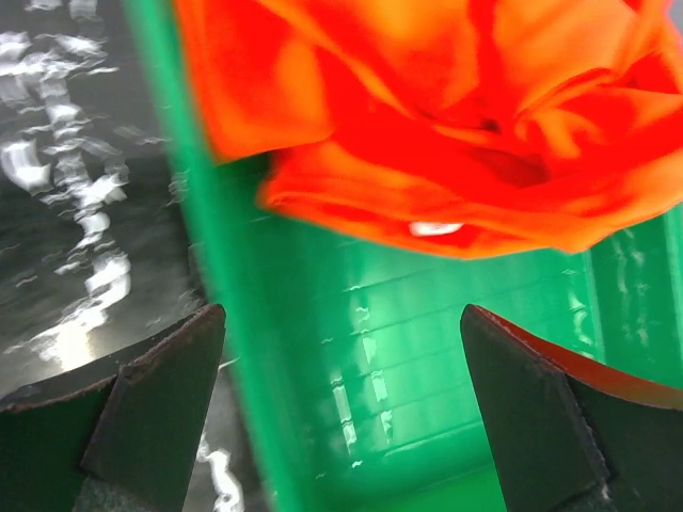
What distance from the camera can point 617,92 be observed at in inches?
7.74

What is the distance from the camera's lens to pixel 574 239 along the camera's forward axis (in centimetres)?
17.2

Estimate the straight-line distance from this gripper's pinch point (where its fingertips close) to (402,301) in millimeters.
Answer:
121

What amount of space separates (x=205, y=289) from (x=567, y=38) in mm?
217

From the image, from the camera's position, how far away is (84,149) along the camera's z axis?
0.740 ft

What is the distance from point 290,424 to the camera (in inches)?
10.02

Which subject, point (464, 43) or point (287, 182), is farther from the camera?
point (287, 182)

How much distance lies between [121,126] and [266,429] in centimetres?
17.9

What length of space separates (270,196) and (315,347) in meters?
0.097

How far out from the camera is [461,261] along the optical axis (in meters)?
0.269

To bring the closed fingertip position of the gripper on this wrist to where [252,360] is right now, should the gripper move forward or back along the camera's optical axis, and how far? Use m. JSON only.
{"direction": "forward", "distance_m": 0.043}

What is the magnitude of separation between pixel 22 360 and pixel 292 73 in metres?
0.214

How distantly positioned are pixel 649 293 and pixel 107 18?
0.347 meters

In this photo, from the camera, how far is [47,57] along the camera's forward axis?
218 millimetres

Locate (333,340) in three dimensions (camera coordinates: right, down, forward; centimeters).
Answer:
(-0.8, 5.0, 25.9)

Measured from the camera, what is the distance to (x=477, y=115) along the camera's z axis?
217 millimetres

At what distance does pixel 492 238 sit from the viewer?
8.93 inches

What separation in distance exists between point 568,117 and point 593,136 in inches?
0.57

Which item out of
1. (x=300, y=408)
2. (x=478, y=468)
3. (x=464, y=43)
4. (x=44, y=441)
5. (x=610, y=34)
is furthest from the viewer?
(x=478, y=468)

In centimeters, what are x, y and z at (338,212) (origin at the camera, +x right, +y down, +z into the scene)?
(-0.4, -2.7, 23.3)

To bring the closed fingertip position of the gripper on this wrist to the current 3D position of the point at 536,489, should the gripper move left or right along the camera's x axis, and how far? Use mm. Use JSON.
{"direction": "right", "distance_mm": 45}

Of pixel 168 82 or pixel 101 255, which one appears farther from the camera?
pixel 101 255

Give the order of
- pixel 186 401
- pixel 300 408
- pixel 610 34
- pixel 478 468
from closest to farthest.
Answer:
pixel 186 401 < pixel 610 34 < pixel 300 408 < pixel 478 468

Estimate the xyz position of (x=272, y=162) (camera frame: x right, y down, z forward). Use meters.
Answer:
(-0.041, -0.055, 0.234)

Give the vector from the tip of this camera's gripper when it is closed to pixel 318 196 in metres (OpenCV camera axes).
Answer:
(-0.012, -0.051, 0.059)

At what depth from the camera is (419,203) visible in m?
0.201

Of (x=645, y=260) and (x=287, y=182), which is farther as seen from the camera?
(x=645, y=260)
